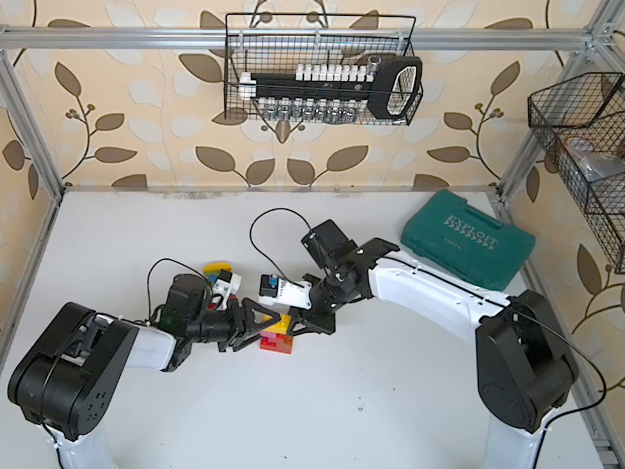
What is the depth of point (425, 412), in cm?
87.6
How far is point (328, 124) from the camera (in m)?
1.13
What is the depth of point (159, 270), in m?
0.84
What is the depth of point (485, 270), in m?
1.03
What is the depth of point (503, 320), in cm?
52.8
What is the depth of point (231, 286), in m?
0.90
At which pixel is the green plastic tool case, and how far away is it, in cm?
(444, 230), 108.4 cm
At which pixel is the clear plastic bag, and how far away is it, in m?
(592, 164), 0.739 m
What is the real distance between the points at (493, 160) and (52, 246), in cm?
111.3
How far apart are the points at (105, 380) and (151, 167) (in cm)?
78.7
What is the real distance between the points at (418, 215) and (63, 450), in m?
0.89
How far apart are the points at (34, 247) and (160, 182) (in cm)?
35.5
